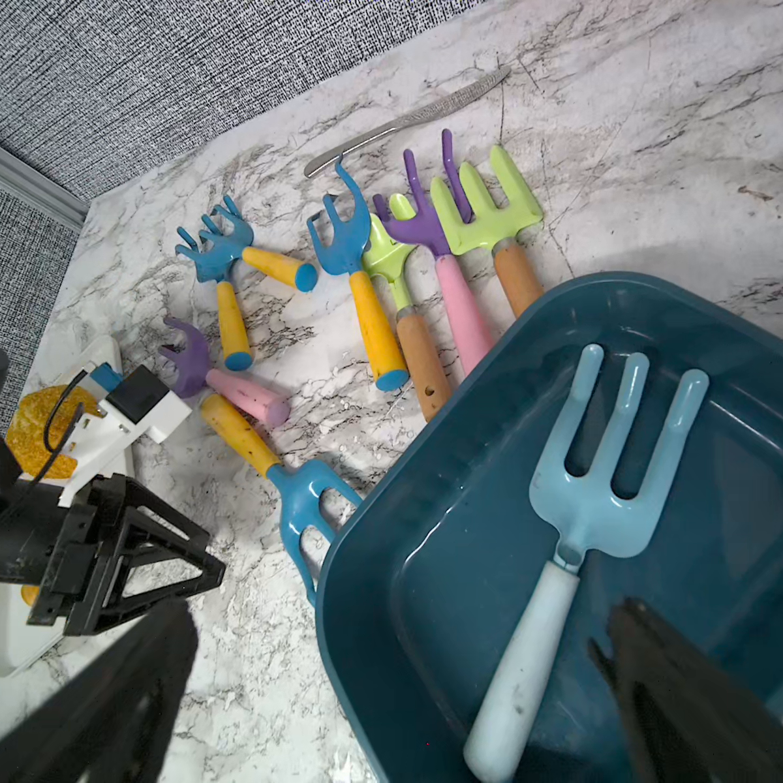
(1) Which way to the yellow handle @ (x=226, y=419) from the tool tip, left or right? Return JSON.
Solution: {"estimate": "left"}
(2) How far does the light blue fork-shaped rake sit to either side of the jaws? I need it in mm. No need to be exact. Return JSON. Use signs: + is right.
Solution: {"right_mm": 109}
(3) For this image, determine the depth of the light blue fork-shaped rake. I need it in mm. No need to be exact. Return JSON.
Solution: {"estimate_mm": 234}
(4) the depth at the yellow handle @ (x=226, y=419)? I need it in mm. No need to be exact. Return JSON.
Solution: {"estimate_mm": 387}
